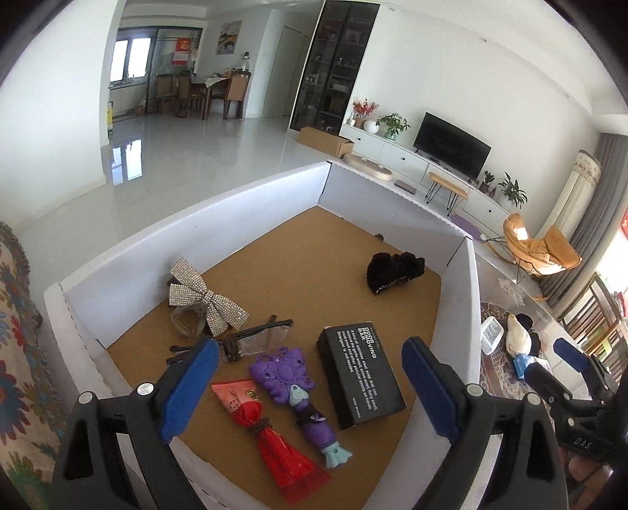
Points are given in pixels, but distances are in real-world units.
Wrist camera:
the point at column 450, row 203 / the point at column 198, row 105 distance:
4.14m
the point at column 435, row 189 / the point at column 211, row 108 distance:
3.96m
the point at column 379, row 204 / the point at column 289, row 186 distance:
0.17m
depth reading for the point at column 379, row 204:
0.41m
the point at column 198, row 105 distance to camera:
3.11m
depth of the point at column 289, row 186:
0.34m
